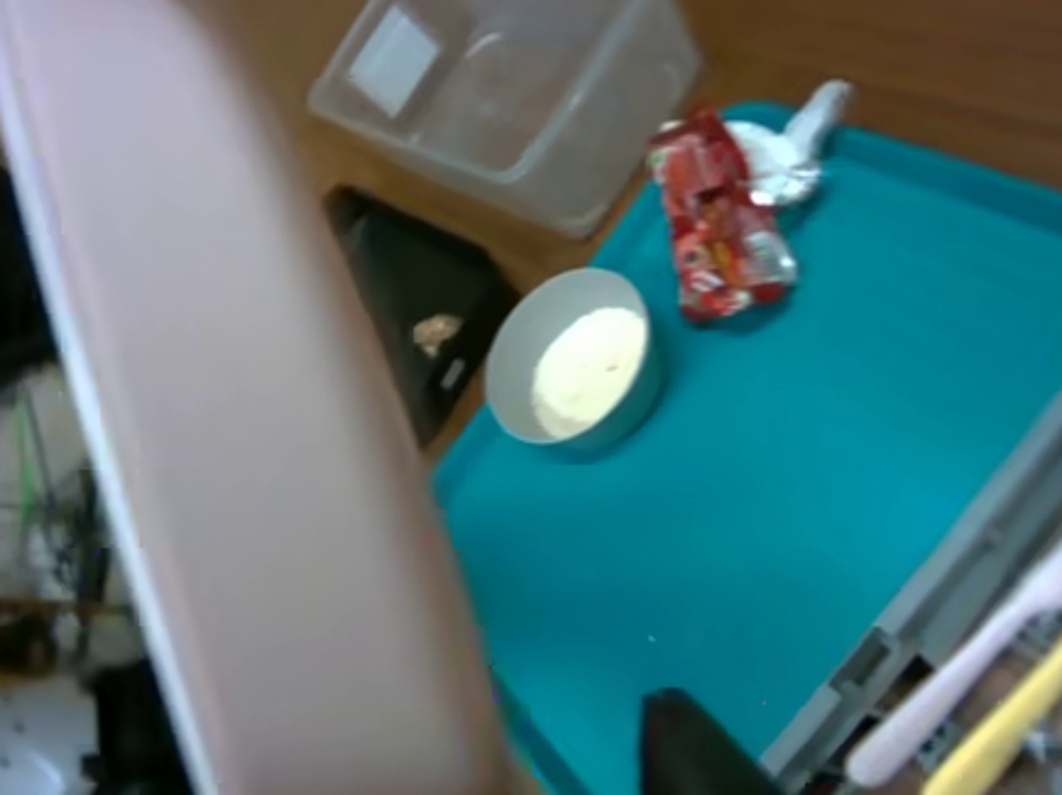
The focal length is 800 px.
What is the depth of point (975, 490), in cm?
38.1
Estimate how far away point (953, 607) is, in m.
0.32
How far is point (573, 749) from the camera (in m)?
0.45
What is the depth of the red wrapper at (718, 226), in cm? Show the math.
Actual size ≈ 12.0 cm
Edge pixels: (685, 122), (744, 308)
Size in pixels = √((744 - 685)² + (308 - 122)²) = 195 px
Distance = focal length × actual size / size in pixels = 800 × 12.0 / 195 = 49.2 cm
